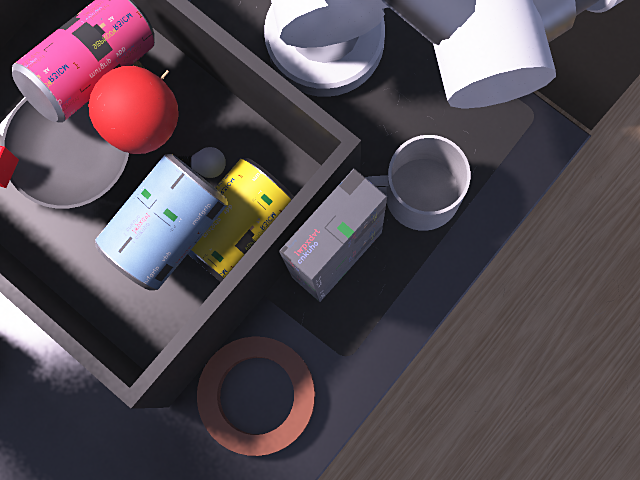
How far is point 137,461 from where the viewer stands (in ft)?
3.26

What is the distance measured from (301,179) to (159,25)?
0.21 m

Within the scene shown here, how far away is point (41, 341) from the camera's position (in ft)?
3.33

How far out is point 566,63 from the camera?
180.8cm

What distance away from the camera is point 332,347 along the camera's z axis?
1.00 m

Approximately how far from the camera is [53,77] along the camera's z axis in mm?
872

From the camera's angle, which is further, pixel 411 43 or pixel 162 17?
pixel 411 43

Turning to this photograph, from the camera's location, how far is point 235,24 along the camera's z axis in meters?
1.06

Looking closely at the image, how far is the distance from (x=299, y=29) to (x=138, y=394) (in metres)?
0.34

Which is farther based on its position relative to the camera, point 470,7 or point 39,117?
point 39,117

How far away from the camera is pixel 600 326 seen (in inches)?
75.87

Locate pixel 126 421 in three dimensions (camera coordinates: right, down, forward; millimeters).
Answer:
(-194, 182, 999)

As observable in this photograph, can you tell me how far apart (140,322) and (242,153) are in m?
0.20

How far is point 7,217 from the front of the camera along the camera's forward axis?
1.03m

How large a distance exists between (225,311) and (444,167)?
0.29m

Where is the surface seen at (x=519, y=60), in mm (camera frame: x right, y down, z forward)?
(162, -146, 809)

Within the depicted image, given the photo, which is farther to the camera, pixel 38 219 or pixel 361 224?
pixel 38 219
